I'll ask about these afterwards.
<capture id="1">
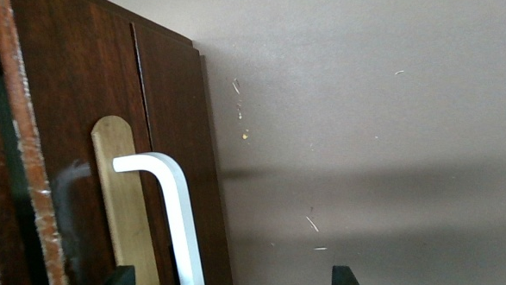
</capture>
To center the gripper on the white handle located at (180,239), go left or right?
Left

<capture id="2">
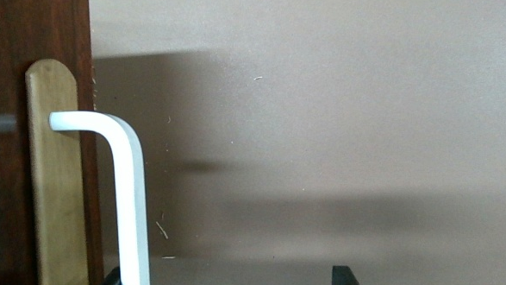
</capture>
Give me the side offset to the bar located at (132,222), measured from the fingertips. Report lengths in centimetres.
Left by 3.8 cm

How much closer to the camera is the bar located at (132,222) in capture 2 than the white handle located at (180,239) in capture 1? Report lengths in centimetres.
3.0 cm

